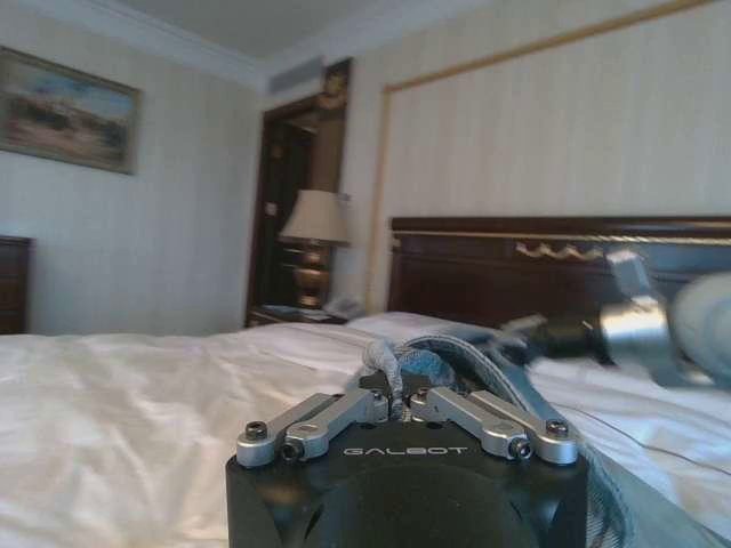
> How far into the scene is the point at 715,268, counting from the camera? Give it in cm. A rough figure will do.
Estimated at 149 centimetres.
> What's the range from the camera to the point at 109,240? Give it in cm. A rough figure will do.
I'd say 314 centimetres.
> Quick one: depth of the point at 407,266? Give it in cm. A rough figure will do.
Close to 250 centimetres.
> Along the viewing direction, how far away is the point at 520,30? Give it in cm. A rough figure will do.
Roughly 208 centimetres from the viewpoint.
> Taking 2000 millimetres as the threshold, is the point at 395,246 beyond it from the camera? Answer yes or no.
Yes.
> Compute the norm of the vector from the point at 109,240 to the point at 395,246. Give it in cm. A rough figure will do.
The distance is about 206 centimetres.
